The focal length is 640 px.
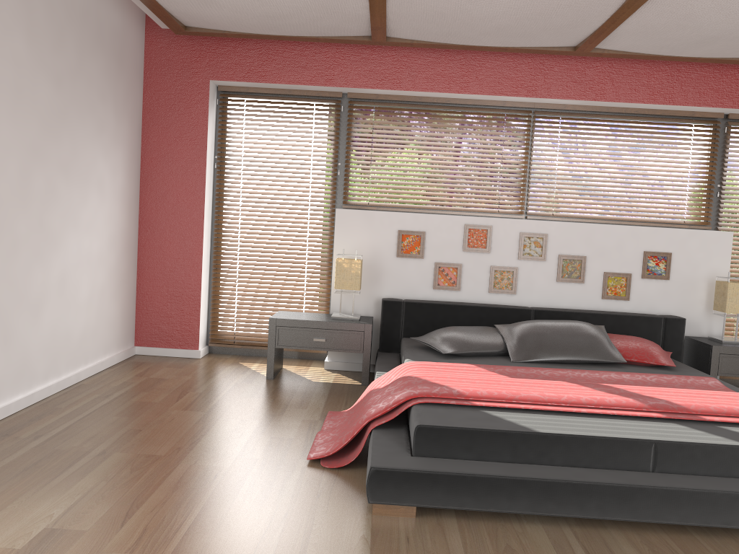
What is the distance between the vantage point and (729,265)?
4.67 metres

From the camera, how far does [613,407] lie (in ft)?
9.17

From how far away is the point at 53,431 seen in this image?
3.06 m

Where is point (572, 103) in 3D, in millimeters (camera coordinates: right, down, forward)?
(1534, -1311, 4834)

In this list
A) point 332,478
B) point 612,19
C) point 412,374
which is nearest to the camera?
point 332,478

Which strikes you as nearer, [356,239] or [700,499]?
[700,499]

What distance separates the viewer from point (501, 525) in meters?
2.34

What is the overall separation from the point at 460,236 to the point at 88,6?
285 centimetres

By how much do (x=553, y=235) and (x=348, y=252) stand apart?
1.50m

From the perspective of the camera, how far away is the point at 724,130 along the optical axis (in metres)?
4.90

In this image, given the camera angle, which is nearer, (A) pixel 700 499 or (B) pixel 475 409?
(A) pixel 700 499

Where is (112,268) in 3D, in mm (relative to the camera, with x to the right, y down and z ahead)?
(-1783, -58, 4449)

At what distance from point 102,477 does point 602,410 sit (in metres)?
2.10

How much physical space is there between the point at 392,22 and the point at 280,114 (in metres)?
1.34

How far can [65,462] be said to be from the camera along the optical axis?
2698 mm

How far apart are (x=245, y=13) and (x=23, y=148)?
4.96ft

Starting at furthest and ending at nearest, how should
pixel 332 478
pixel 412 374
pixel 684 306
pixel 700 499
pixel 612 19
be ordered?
pixel 684 306, pixel 612 19, pixel 412 374, pixel 332 478, pixel 700 499

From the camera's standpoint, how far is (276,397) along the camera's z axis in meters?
3.93

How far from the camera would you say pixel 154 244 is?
486cm

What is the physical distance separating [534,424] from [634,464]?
1.29 ft

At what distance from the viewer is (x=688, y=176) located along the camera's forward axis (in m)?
4.96

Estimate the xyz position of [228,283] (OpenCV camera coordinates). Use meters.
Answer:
(-1.12, 0.05, 5.07)

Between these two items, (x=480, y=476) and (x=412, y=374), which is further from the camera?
(x=412, y=374)
